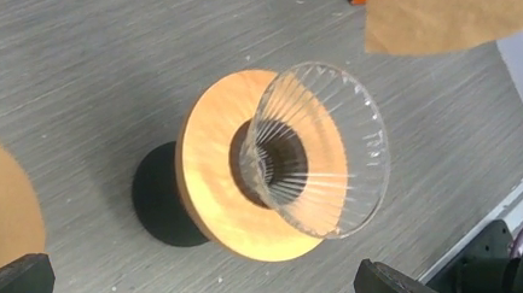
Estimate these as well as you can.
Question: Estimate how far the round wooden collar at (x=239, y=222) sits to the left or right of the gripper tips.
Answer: Right: 0.8 inches

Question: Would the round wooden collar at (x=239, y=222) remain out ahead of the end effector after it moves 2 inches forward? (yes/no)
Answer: Yes

